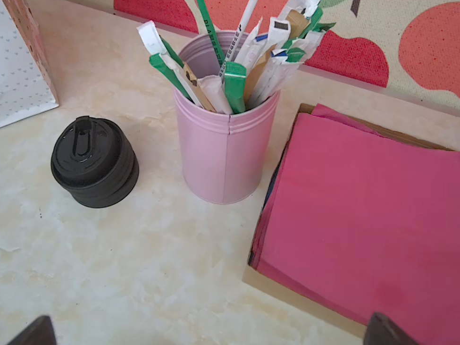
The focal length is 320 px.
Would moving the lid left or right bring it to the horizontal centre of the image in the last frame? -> right
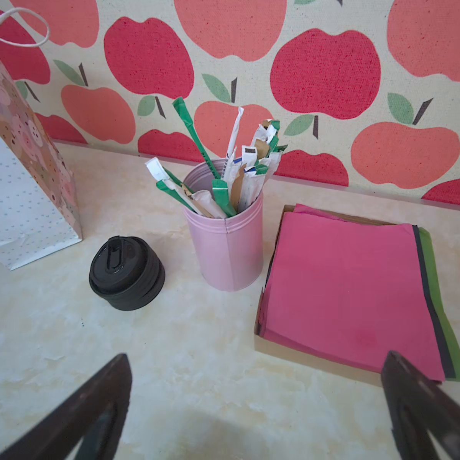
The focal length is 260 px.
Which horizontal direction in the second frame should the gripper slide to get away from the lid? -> right
